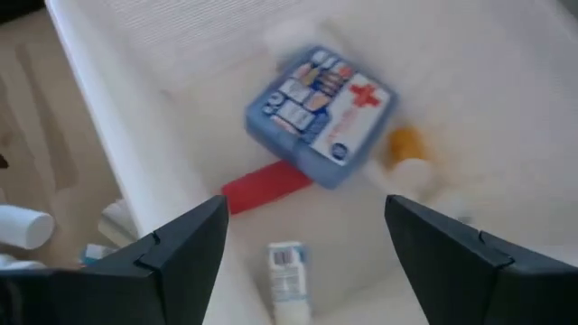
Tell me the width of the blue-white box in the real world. 14 cm
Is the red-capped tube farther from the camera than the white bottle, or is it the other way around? the red-capped tube
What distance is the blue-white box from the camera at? 34 cm
